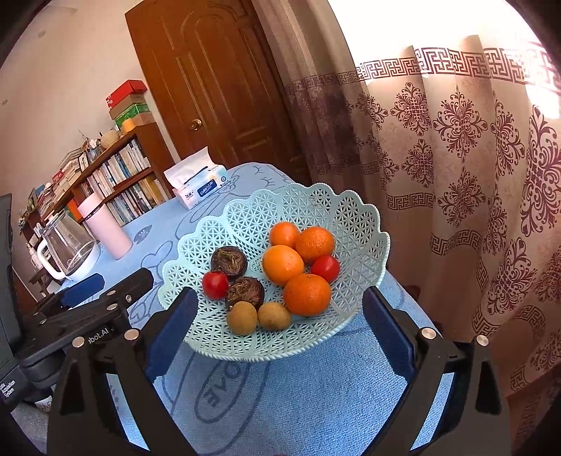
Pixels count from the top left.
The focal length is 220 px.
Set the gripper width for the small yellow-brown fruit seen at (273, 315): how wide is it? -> approx. 2.7 centimetres
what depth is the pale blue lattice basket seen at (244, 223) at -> approx. 27.4 centimetres
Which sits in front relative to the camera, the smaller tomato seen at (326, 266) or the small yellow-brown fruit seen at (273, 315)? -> the small yellow-brown fruit
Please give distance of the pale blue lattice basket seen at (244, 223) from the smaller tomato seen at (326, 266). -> approx. 12.9 centimetres
